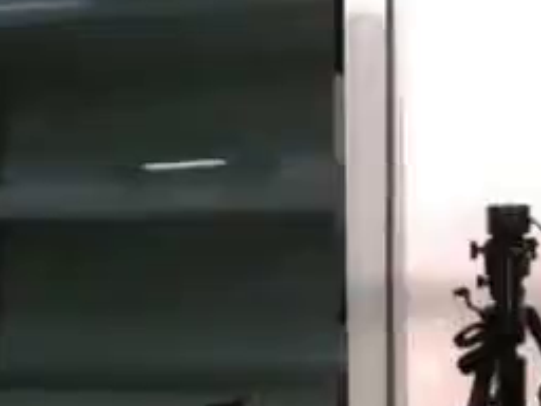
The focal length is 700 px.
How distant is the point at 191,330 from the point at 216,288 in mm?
107

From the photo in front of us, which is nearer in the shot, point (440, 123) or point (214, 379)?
point (214, 379)

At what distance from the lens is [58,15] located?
52.04 inches

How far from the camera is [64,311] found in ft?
5.346

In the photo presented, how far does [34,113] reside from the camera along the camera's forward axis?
1727mm

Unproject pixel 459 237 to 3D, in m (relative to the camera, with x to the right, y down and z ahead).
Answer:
(0.430, 0.078, 1.546)

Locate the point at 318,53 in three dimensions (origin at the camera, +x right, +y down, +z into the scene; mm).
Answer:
(107, -313, 1520)

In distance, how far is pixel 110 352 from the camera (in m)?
1.588

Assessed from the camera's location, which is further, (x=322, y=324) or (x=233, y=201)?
(x=322, y=324)

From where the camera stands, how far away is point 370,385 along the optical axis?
1.103 meters

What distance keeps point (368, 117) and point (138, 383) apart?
0.680 meters

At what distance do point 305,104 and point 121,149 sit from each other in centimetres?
43.0

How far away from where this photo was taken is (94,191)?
1.227 metres

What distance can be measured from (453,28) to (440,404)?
85.5 centimetres

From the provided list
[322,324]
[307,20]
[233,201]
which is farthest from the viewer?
[322,324]

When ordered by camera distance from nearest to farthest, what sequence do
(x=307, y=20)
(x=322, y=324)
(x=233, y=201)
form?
(x=233, y=201) < (x=307, y=20) < (x=322, y=324)

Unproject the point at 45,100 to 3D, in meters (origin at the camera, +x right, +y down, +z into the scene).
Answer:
(-0.499, -0.227, 1.722)

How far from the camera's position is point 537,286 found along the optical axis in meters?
1.450

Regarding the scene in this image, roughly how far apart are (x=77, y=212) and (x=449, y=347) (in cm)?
81.2

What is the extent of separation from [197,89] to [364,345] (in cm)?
78.2

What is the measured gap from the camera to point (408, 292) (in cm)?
153.5

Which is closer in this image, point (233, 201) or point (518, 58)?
point (233, 201)

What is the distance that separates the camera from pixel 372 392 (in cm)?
112.5
